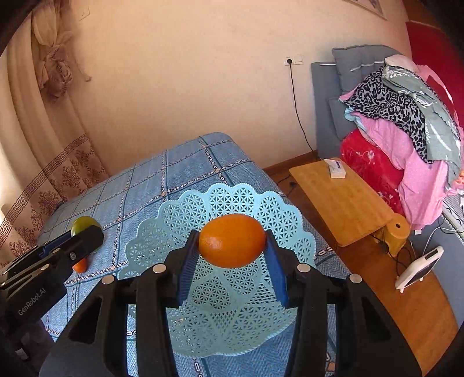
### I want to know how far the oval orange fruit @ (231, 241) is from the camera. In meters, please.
It's about 0.100 meters away.

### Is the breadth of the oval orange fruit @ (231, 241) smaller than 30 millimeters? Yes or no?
no

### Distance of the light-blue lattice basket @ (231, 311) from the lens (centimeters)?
Approximately 16.3 centimeters.

